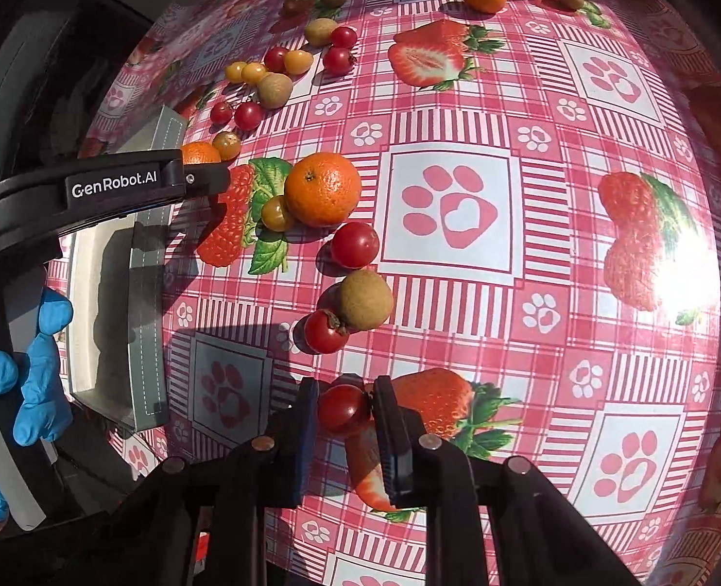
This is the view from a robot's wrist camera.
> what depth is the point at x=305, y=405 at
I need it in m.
0.090
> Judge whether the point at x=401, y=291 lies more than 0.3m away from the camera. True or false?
False
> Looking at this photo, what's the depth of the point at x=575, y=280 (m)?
0.117
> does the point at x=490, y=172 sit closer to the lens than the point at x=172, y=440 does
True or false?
True
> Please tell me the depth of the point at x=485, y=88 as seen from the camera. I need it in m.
0.139
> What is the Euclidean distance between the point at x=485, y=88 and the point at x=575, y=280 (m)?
0.122
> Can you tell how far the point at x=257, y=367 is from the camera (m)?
0.167
